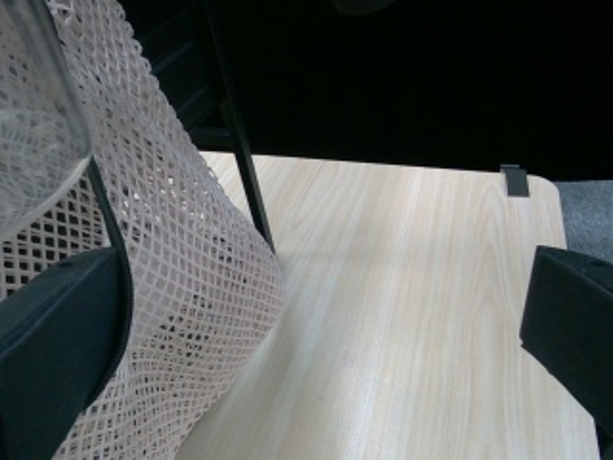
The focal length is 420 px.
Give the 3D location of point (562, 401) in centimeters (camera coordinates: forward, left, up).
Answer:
(29.0, -17.5, -11.8)

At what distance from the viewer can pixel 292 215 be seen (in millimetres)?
466

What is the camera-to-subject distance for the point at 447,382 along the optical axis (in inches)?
12.18

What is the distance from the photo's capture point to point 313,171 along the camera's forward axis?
0.52m

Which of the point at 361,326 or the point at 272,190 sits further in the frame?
the point at 272,190

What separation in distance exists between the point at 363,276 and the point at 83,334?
335 mm

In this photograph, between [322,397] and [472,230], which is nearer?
[322,397]

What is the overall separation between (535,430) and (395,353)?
10.2 centimetres

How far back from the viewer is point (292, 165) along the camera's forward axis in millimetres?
536

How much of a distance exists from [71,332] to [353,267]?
34.5cm

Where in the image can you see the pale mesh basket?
(188, 278)

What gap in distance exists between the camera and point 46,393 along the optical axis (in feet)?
0.20

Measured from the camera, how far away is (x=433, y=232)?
422mm

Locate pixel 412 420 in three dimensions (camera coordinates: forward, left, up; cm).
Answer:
(29.2, -7.4, -13.3)

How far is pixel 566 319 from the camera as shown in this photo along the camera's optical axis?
0.258 feet

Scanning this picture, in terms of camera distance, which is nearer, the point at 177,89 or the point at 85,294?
the point at 85,294

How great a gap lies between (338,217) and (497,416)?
0.24m

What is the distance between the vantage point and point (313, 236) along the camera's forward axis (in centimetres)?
43.7
